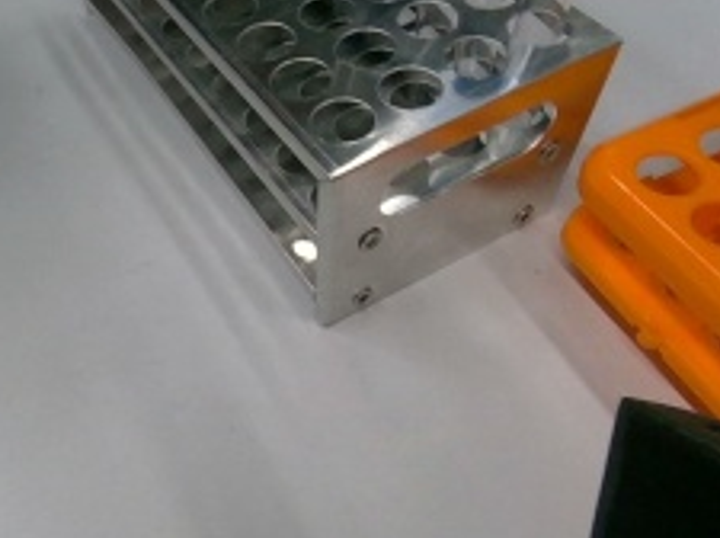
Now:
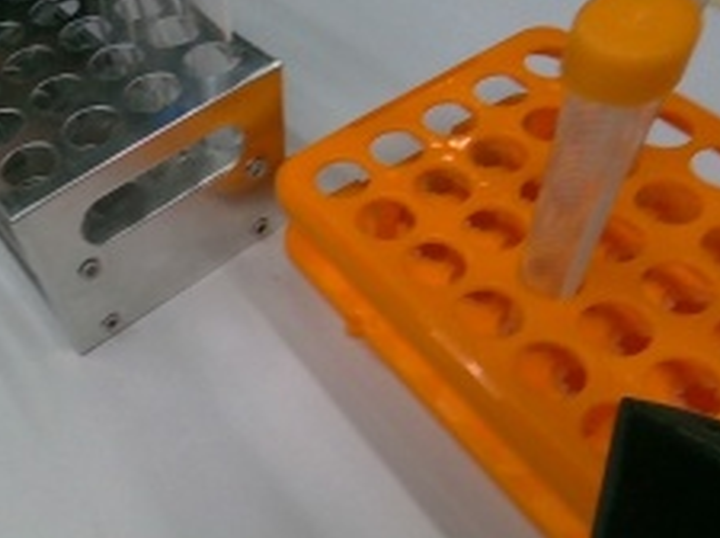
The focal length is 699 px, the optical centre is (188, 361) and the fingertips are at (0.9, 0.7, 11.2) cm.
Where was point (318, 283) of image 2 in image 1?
[595, 282]
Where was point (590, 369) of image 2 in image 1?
out of view
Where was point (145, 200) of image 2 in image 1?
[438, 172]
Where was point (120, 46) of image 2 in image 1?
[436, 2]
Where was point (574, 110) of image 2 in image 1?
out of view
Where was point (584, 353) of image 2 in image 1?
out of view
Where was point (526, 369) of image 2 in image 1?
out of view
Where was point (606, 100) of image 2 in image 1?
out of view
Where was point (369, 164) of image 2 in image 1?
[698, 162]
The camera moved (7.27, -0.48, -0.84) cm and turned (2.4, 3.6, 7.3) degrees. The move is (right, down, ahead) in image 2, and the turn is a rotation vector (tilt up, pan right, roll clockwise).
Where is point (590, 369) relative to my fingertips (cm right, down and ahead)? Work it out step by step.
Match in image 1: out of view, so can't triangulate
Estimated depth ≈ 17.8 cm
Right of the camera = (x - centre x) × depth / focal length = (590 - 188) × 17.8 / 699 = 10.2 cm
Down from the camera = (y - centre y) × depth / focal length = (369 - 361) × 17.8 / 699 = 0.2 cm
From the fingertips = (right, down, depth) - fingertips = (10.2, 0.2, 17.8) - (0.9, 0.7, 11.2) = (9.3, -0.5, 6.6) cm
Between the fingers? no
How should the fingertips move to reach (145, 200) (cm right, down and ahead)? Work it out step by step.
Match in image 1: (438, 172)
Lens distortion: small
With the camera's turn undone = (438, 172) rotated by (-2.4, -3.6, -7.3) degrees = (364, 180)
Shift in x = 364 - 145 = 219 px
Pixels from centre = 364 - 188 = 176 px
Depth = (focal length × move right - pixels from centre × move ahead) / shift = (699 × 7.27 - 176 × (-0.84)) / 219 = (5081.73 - (-147.84)) / 219 = 5229.57 / 219 = 23.9 cm
Right of the camera = (x - centre x) × depth / focal length = (145 - 188) × 23.9 / 699 = -1.5 cm
Down from the camera = (y - centre y) × depth / focal length = (200 - 361) × 23.9 / 699 = -5.5 cm
From the fingertips = (right, down, depth) - fingertips = (-1.5, -5.5, 23.9) - (0.9, 0.7, 11.2) = (-2.4, -6.2, 12.7) cm
Between the fingers? no
